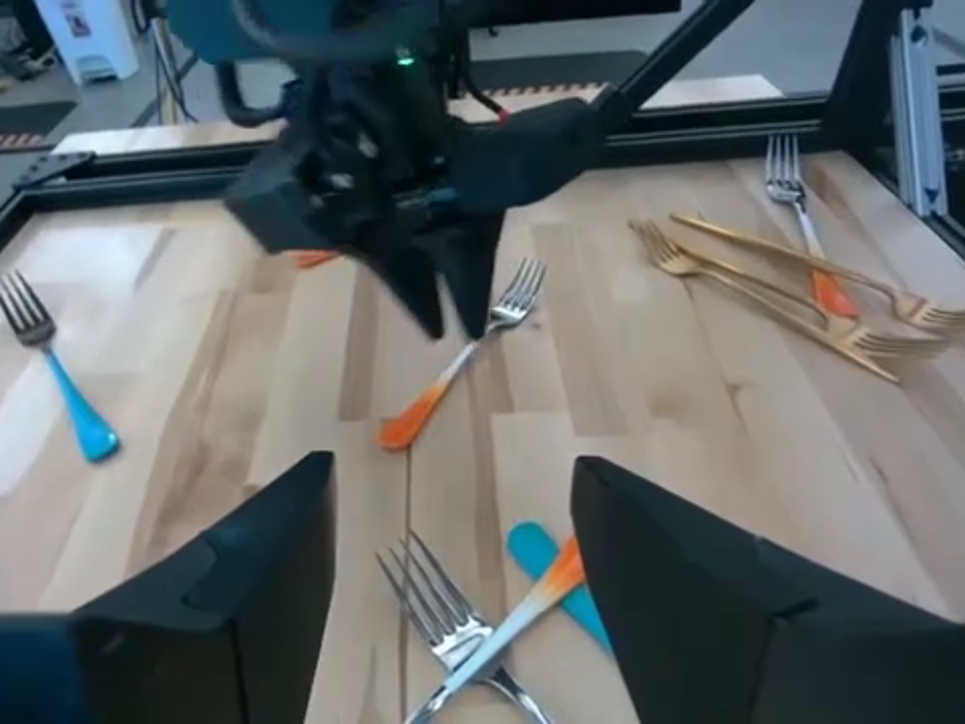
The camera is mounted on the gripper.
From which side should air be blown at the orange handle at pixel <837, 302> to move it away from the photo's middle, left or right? left
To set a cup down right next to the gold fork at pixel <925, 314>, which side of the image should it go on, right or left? right
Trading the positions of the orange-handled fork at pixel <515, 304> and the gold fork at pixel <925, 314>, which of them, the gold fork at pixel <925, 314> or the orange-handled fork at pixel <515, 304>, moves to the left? the gold fork
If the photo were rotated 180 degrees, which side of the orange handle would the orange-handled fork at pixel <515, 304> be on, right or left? right
